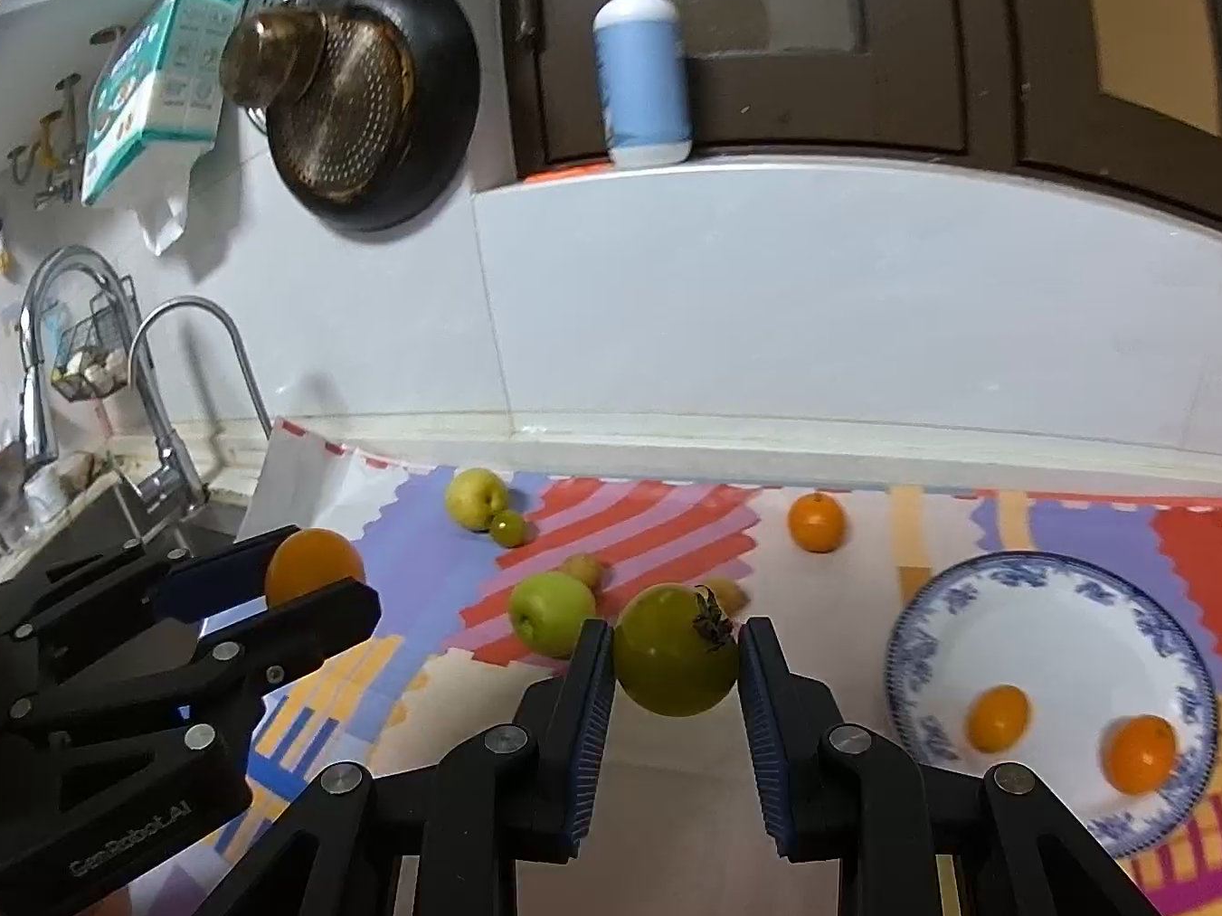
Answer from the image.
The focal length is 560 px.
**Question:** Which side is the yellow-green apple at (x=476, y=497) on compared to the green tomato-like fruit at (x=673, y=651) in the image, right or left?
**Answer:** left

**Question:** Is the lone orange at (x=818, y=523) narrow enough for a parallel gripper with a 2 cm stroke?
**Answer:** No.

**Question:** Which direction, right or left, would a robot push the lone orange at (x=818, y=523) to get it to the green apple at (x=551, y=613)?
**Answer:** left

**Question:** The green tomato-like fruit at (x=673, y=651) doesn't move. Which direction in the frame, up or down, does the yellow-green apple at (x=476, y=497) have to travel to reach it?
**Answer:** down

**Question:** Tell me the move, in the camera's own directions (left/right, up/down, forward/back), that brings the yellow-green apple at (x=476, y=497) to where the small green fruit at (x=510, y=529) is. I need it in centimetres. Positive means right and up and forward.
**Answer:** [2.9, -2.3, -0.7]

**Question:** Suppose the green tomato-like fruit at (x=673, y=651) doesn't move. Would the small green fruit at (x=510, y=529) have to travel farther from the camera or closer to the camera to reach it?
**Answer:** closer

